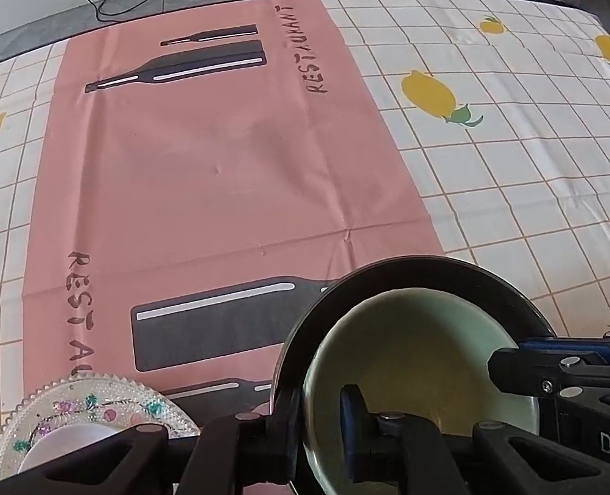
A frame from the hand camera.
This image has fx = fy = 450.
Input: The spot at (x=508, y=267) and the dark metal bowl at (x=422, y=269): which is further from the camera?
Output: The spot at (x=508, y=267)
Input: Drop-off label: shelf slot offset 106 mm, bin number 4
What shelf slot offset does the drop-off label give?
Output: The label gives a shelf slot offset of 106 mm.
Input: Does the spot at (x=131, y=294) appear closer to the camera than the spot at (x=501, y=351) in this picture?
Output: No
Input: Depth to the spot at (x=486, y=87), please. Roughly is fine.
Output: ~0.40 m
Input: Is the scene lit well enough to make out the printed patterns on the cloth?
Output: Yes, it's fairly well lit.
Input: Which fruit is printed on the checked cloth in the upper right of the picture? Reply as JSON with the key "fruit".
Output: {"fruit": "lemon"}
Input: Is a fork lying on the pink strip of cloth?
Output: No, there is no fork.
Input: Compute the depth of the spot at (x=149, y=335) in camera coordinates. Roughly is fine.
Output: ~0.27 m
